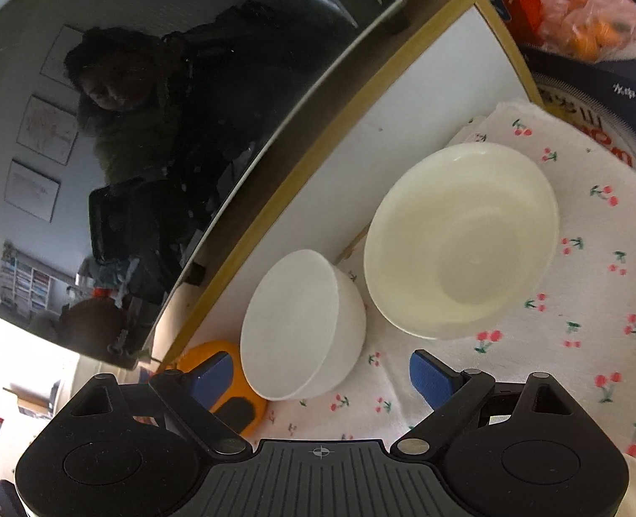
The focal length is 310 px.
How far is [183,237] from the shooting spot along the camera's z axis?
195 millimetres

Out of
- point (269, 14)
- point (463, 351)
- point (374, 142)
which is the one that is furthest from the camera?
point (374, 142)

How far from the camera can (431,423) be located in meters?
0.061

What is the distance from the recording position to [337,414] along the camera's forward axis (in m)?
0.208

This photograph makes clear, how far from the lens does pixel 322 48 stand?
0.479 ft

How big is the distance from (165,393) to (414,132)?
24.4cm

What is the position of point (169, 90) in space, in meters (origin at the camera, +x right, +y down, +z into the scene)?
(-0.082, -0.094, 0.142)

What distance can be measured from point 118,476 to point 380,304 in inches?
5.93

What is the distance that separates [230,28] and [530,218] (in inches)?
7.66

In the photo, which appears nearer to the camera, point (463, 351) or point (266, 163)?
point (463, 351)

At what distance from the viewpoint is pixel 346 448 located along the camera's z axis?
0.177ft

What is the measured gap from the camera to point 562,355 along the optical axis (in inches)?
4.54

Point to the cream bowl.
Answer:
(459, 241)

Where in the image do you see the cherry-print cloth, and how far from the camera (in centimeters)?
(581, 283), 11.9 centimeters

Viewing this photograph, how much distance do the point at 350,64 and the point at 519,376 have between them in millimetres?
254

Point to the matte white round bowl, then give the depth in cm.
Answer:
(301, 325), 24.1 cm

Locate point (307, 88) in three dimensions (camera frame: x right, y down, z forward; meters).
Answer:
(-0.006, -0.096, 0.159)

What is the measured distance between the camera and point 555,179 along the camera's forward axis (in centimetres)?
14.7

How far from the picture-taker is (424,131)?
0.768 ft

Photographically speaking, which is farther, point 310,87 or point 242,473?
point 310,87
